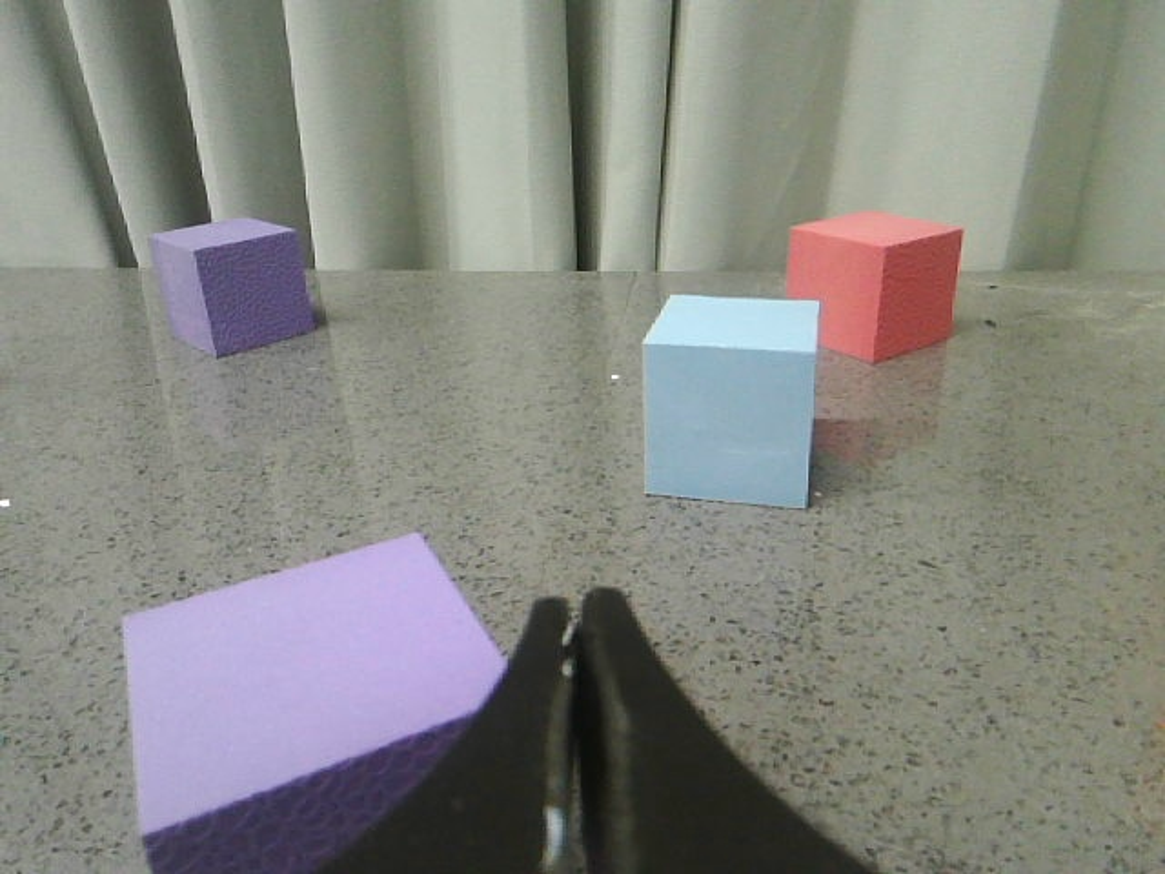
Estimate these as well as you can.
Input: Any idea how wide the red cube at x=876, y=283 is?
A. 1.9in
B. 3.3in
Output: B. 3.3in
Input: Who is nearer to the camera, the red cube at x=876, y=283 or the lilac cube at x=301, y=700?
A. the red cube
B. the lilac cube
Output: B. the lilac cube
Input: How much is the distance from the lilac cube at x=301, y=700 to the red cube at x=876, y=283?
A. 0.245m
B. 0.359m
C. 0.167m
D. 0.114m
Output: B. 0.359m
